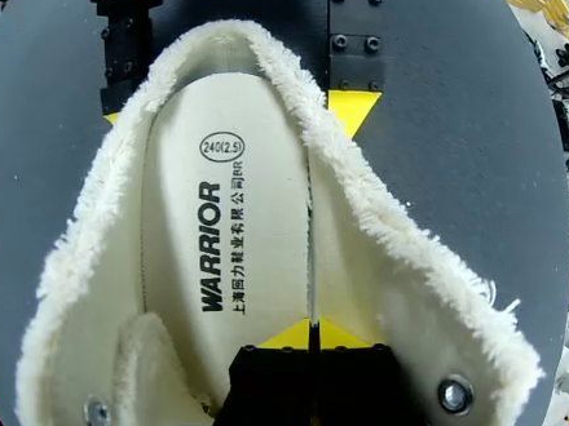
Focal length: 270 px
Prompt: What is the distance between the surface at (508, 74) and the white printed insole at pixel (224, 231), measured point to point (cm)? Roughly is fine.
Response: 21 cm

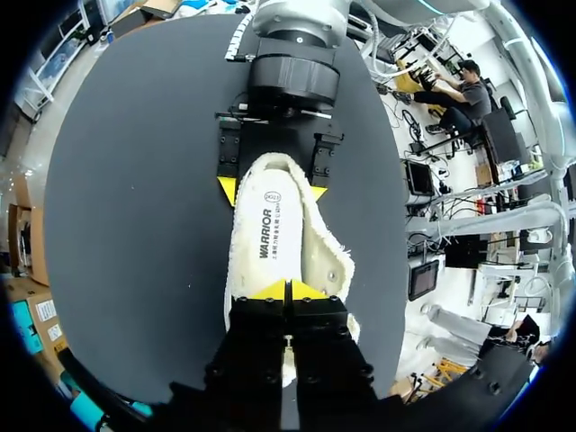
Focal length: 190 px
Prompt: What is the distance between the fleece-lined shoe at pixel (328, 261) and the surface at (316, 217), measured point to point (cm)? Roughly is fine.
Response: 4 cm

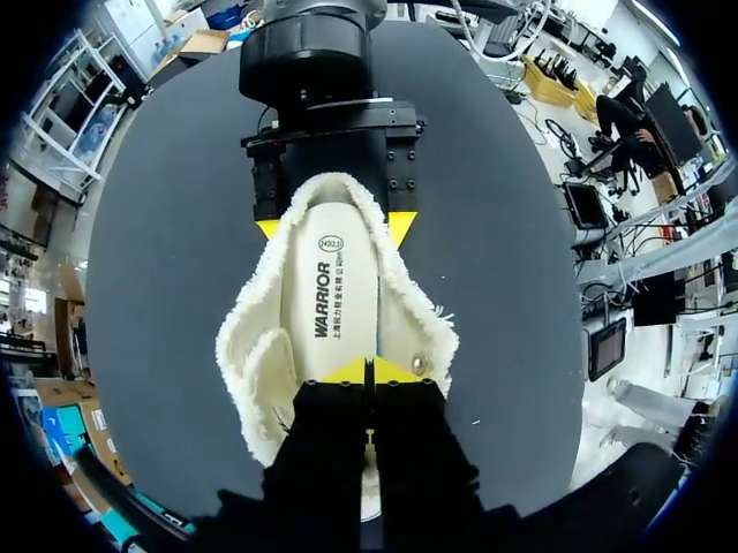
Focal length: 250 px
Prompt: What is the distance between the printed insole at pixel (340, 312) and the surface at (324, 228), measured point to point (cm)? Roughly is fine.
Response: 6 cm

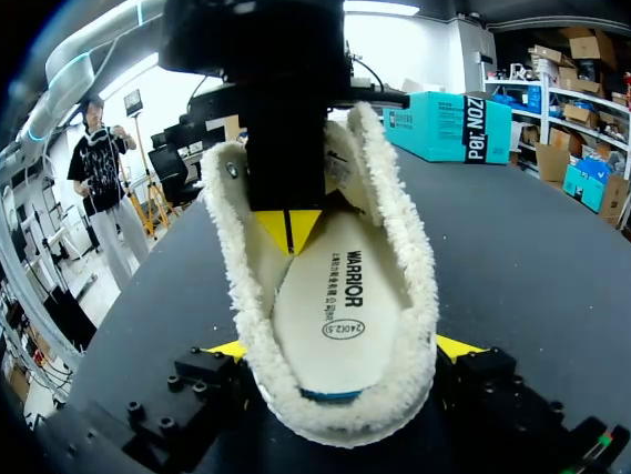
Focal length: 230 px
Prompt: What is the distance between the teal shoebox at pixel (456, 121) and the white printed insole at pixel (327, 305), measured point to point (cm)? Roughly is fine.
Response: 45 cm

